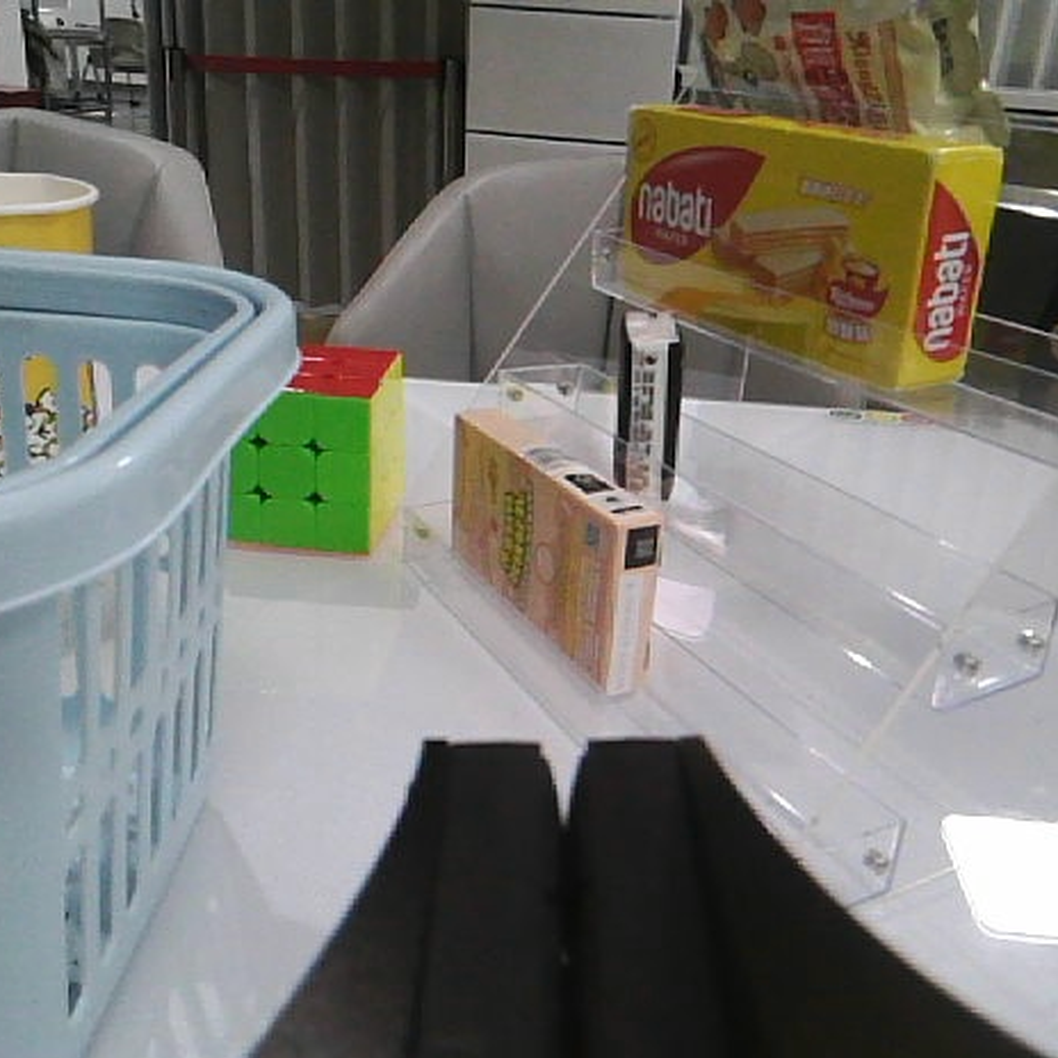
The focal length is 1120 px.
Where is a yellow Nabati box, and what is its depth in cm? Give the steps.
Pixel: (822, 240)
Edge pixels: (790, 352), (819, 123)
Span in pixels = sqrt((819 - 790)**2 + (352 - 123)**2) = 231 px
Actual span ~ 9.1 cm
Depth = focal length * actual span / span in pixels = 1120 * 9.1 / 231 = 44.1 cm
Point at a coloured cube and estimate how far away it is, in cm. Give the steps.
Pixel: (320, 457)
Edge pixels: (315, 549), (322, 346)
Span in pixels = sqrt((322 - 315)**2 + (549 - 346)**2) = 203 px
Actual span ~ 11.4 cm
Depth = focal length * actual span / span in pixels = 1120 * 11.4 / 203 = 62.9 cm
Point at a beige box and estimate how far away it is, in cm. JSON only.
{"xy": [559, 541], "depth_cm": 49.4}
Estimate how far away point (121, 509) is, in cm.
21.6
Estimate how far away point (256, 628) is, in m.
0.53
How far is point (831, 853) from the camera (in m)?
0.40
